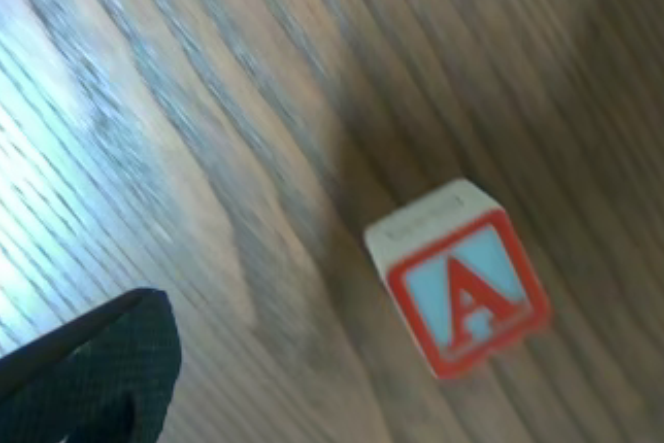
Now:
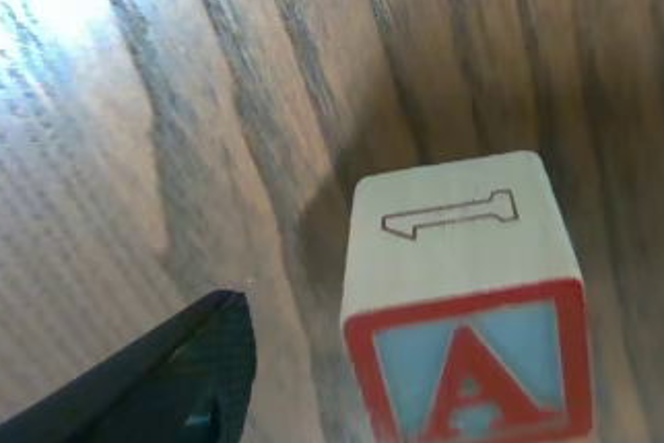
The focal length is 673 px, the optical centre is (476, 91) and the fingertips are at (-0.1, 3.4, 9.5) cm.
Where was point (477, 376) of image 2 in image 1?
[468, 290]
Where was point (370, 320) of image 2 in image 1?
[397, 267]
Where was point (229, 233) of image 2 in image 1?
[294, 296]
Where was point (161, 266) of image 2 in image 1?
[254, 336]
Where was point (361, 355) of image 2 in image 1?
[400, 295]
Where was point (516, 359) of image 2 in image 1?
[487, 272]
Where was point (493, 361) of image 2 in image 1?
[474, 277]
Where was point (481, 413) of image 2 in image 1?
[480, 316]
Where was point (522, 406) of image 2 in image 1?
[502, 305]
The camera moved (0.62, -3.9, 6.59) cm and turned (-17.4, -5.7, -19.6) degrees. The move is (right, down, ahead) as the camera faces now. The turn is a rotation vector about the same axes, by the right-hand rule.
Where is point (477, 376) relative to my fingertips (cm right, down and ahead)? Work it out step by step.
Same point in image 1: (468, 290)
Lens distortion: small
With the camera's turn undone = (468, 290) rotated by (17.4, 5.7, 19.6) degrees = (504, 81)
Parallax in y = 81 - 376 = -295 px
Pixels from centre = 81 - 91 = -10 px
Depth = (focal length × move down - pixels from centre × move ahead) / parallax = (673 × (-3.9) - (-10) × 6.59) / (-295) = (-2624.7 - (-65.9)) / (-295) = -2558.8 / (-295) = 8.7 cm
Right of the camera = (x - centre x) × depth / focal length = (477 - 476) × 8.7 / 673 = 0.0 cm
Down from the camera = (y - centre y) × depth / focal length = (376 - 91) × 8.7 / 673 = 3.7 cm
From the fingertips = (right, down, depth) - fingertips = (0.0, 3.7, 8.7) - (-0.1, 3.4, 9.5) = (0.1, 0.3, -0.8) cm
Would closing now pinch that exact spot? yes
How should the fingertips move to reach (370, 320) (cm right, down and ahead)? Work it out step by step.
Same point in image 1: (397, 267)
Lens distortion: small
With the camera's turn undone = (397, 267) rotated by (17.4, 5.7, 19.6) degrees = (446, 38)
Parallax in y = 38 - 320 = -282 px
Pixels from centre = 38 - 91 = -53 px
Depth = (focal length × move down - pixels from centre × move ahead) / parallax = (673 × (-3.9) - (-53) × 6.59) / (-282) = (-2624.7 - (-349.27)) / (-282) = -2275.43 / (-282) = 8.1 cm
Right of the camera = (x - centre x) × depth / focal length = (370 - 476) × 8.1 / 673 = -1.3 cm
Down from the camera = (y - centre y) × depth / focal length = (320 - 91) × 8.1 / 673 = 2.8 cm
From the fingertips = (right, down, depth) - fingertips = (-1.3, 2.8, 8.1) - (-0.1, 3.4, 9.5) = (-1.2, -0.6, -1.4) cm
Would closing now pinch that exact spot? maybe
